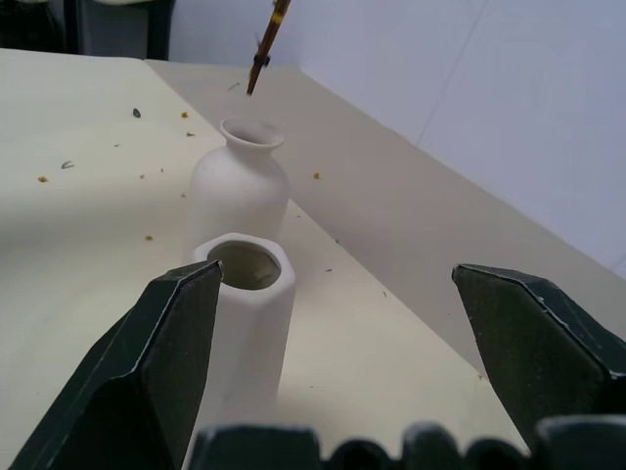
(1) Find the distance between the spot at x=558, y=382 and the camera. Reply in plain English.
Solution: About 2.6 in from the camera.
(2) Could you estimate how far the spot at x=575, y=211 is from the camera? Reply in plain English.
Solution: Close to 21.6 in.
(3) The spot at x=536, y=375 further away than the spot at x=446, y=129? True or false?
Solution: False.
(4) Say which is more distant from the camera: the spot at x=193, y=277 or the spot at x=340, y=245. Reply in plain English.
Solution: The spot at x=340, y=245, by depth.
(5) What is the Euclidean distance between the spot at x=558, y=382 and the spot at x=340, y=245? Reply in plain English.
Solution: Looks like 14.6 in.
